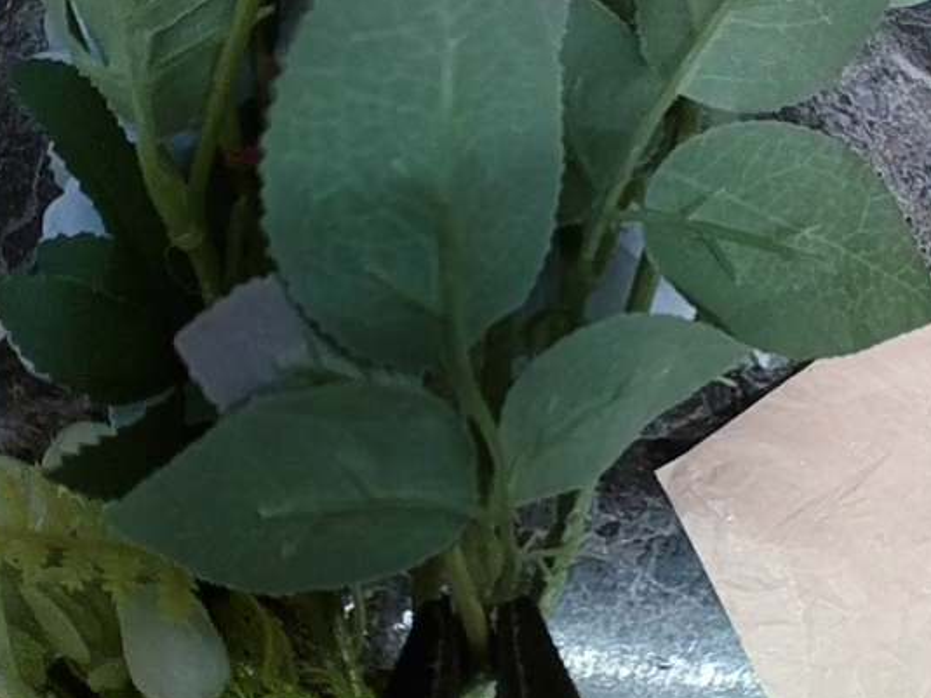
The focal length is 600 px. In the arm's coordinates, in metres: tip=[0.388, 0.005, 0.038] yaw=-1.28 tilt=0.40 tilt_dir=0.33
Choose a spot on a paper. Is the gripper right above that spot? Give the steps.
Paper: at (857, 516)
Going straight down, the gripper lands at: (480, 565)
Offset right in the picture ≈ 0.087 m
Offset up in the picture ≈ 0.004 m
Picture right, in the arm's axes = (cos(yaw), sin(yaw)) = (cos(-1.28), sin(-1.28)) = (0.287, -0.958)
Picture up, in the arm's axes = (-sin(yaw), cos(yaw)) = (0.958, 0.287)
Move = offset right · picture right + offset up · picture up = 0.087 · (0.287, -0.958) + 0.004 · (0.958, 0.287) = (0.029, -0.082) m
Goal = tip + move = (0.388, 0.005) + (0.029, -0.082) = (0.417, -0.077) m
Length of the move = √(0.029² + (-0.082)²) = 0.087 m
Lined up (within 0.02 m)? 0.087 ≥ 0.02, so no
